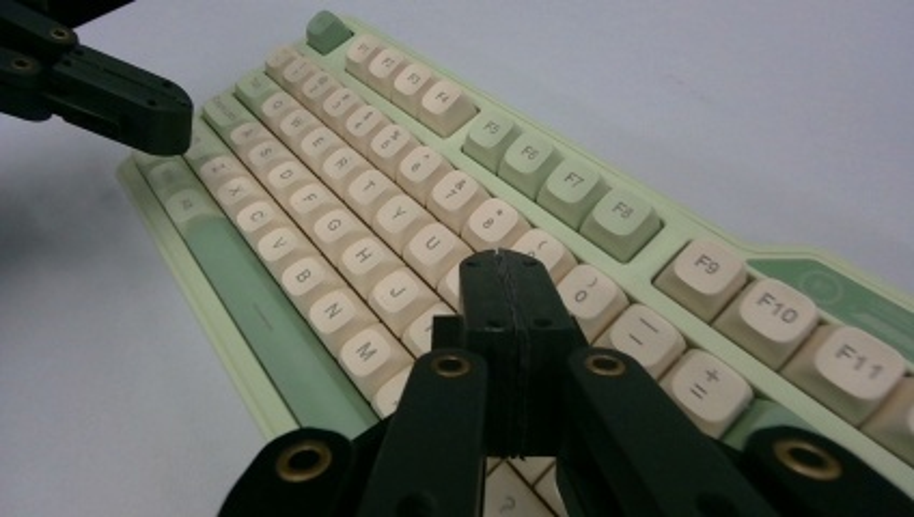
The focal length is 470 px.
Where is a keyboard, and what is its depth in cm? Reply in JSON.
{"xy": [361, 173], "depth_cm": 17.9}
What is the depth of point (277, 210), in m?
0.180
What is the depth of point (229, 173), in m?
0.194
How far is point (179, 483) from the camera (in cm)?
15.4
